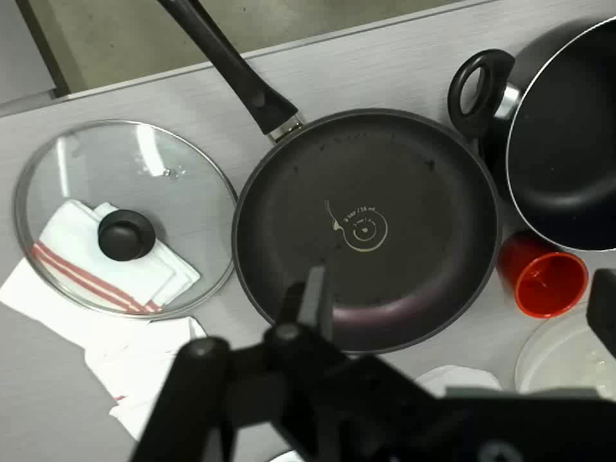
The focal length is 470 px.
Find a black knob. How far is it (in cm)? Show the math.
Pixel: (126, 231)
Endpoints: (126, 210), (126, 260)
Apparent span = 260 − 210 = 50 px
Actual span ≈ 5.5 cm
Distance from the camera = focal length × actual span ÷ apparent span = 470 × 5.5 ÷ 50 = 51.7 cm
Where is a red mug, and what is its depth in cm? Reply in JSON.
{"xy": [545, 273], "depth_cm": 62.2}
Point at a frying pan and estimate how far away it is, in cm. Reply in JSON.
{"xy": [368, 197], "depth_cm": 57.0}
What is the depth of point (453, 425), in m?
0.079
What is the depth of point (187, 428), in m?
0.085
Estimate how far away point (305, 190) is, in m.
0.556
